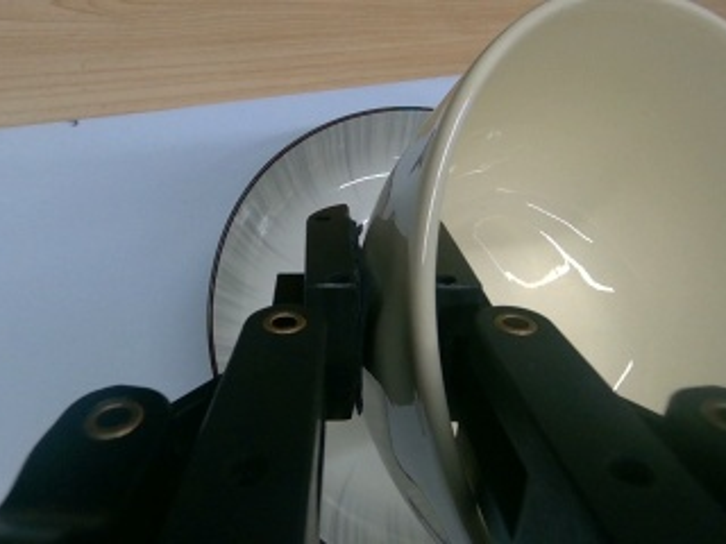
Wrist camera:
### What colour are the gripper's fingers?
Black

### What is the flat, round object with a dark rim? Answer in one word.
Plate

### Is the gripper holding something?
Yes, a shiny cream-coloured vessel.

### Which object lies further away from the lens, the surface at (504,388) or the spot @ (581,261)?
The spot @ (581,261)

